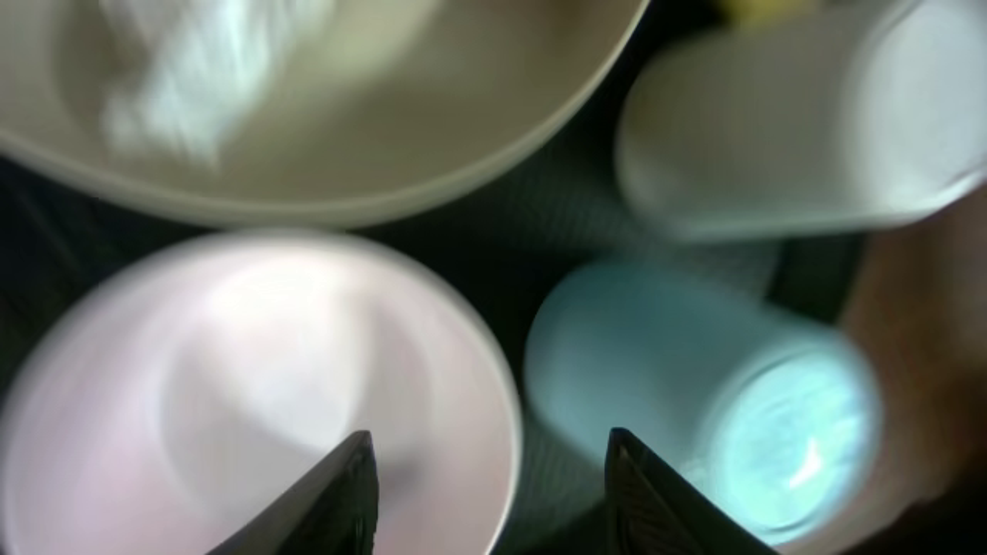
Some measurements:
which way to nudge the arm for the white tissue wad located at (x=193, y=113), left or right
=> left
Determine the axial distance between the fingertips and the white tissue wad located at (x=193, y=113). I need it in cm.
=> 5.3
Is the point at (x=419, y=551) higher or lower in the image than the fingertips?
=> lower
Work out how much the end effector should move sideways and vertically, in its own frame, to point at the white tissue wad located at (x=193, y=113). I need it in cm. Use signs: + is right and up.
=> -7.1, 5.5
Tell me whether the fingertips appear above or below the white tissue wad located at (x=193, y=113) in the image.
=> below
